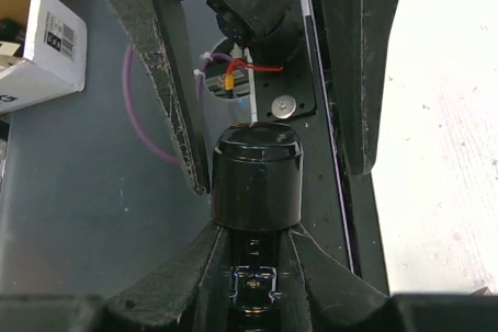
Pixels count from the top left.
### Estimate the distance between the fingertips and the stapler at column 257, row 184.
About 1.2 in.

